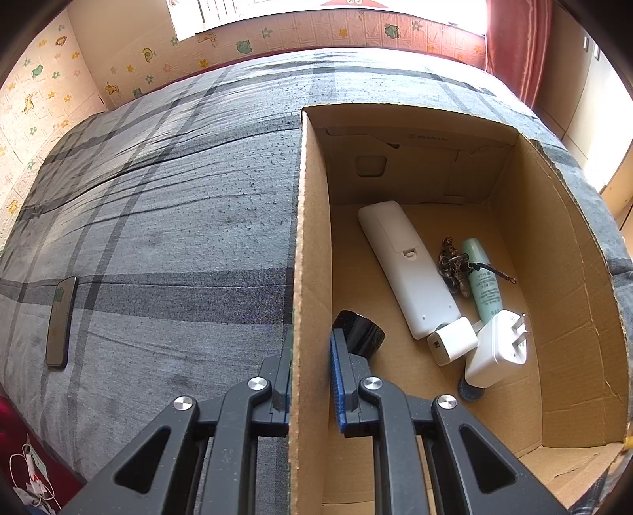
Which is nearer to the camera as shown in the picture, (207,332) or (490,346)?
(490,346)

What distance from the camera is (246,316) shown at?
20.6 cm

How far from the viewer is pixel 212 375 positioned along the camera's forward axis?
0.181 meters

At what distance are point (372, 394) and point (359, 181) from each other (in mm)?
203

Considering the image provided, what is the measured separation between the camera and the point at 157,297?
224 millimetres

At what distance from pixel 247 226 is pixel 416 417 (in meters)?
0.238

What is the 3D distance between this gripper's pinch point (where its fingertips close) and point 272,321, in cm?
7.8

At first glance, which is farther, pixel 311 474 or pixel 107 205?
pixel 107 205

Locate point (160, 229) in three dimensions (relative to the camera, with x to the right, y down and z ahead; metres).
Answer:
(-0.199, -0.058, 0.272)

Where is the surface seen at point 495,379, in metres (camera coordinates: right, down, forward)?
(0.131, 0.075, 0.125)

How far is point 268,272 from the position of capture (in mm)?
224

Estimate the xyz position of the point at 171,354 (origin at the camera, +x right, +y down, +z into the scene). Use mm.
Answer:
(-133, 76, 193)

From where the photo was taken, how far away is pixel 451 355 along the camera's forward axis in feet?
0.477

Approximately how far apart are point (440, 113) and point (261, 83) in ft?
1.692

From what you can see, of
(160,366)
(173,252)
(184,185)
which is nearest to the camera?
(160,366)

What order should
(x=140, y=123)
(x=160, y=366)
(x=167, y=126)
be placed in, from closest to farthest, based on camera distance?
(x=160, y=366) < (x=167, y=126) < (x=140, y=123)

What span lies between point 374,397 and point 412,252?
152 millimetres

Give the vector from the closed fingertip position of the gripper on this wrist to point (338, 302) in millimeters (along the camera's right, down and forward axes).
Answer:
(22, -11, 71)

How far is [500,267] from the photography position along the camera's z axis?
19.7 cm

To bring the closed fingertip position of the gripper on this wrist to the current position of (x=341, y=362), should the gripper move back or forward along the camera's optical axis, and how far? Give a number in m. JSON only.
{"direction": "back", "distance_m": 0.038}

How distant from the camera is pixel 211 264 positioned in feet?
0.775

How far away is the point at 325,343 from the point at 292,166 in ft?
0.814

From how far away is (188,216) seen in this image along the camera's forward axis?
27.5cm

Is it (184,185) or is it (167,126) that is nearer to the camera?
(184,185)

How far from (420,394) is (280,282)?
0.153 metres

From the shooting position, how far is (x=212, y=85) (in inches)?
19.82

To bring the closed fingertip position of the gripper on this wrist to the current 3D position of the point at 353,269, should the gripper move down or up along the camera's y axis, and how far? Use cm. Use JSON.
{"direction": "up", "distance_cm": 3.8}
